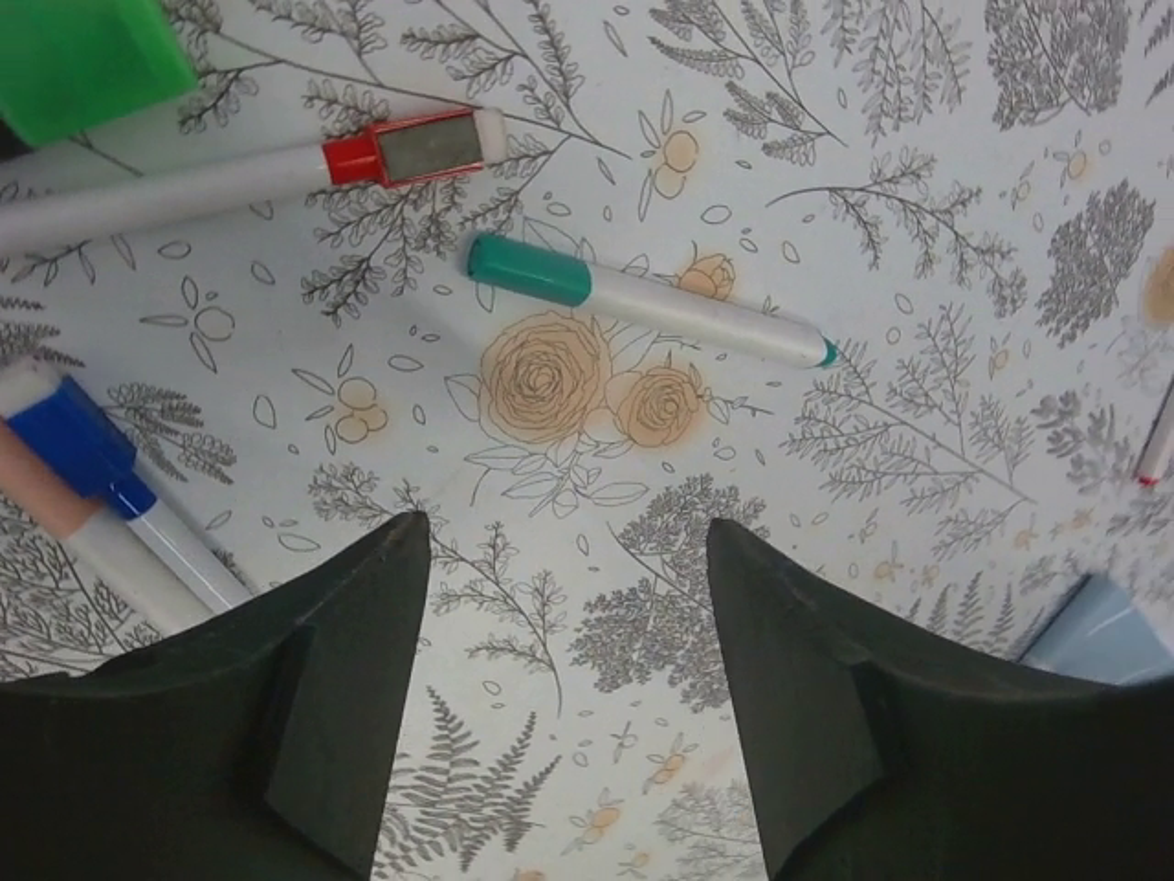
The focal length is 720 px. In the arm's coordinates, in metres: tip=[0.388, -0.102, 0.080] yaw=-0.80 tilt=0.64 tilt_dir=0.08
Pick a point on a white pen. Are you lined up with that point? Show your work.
White pen: pixel (46, 408)
Going straight down, the gripper lands at: (472, 431)
Error right in the image ≈ -0.094 m
Error up in the image ≈ 0.023 m
Image right, in the arm's axes = (cos(yaw), sin(yaw)) = (cos(-0.80), sin(-0.80)) = (0.697, -0.717)
Image up, in the arm's axes = (-sin(yaw), cos(yaw)) = (0.717, 0.697)
Move = error right × image right + error up × image up = -0.094 × (0.697, -0.717) + 0.023 × (0.717, 0.697) = (-0.049, 0.083) m
New position = tip + move = (0.388, -0.102) + (-0.049, 0.083) = (0.339, -0.019) m
Length of the move = √((-0.049)² + 0.083²) = 0.096 m
Lined up (within 0.02 m)? 0.096 ≥ 0.02, so no
